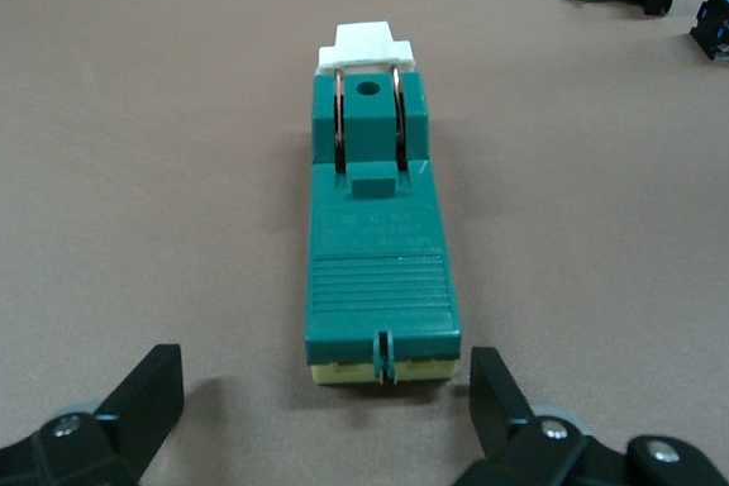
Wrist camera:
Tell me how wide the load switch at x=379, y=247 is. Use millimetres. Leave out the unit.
42
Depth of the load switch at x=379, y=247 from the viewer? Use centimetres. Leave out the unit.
15.1
